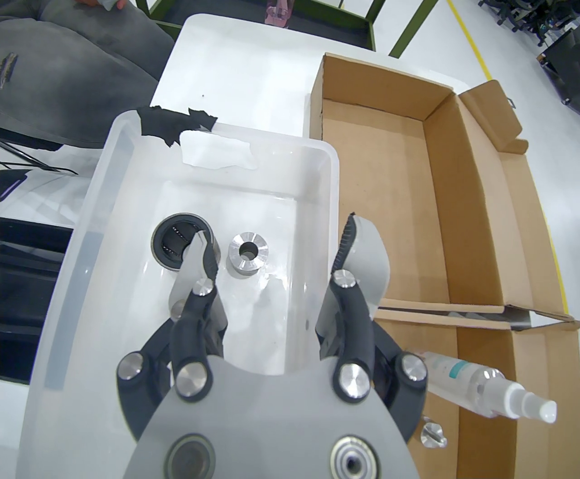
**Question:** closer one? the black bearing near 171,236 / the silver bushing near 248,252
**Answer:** the black bearing

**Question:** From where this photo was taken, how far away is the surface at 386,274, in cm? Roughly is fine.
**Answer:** ~9 centimetres

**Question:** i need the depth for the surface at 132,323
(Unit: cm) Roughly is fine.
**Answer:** ~22 centimetres

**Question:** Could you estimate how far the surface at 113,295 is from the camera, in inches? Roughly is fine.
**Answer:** ~9 inches

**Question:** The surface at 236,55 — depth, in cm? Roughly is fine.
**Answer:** ~35 centimetres

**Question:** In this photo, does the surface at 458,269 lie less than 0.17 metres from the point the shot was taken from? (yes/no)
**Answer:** no

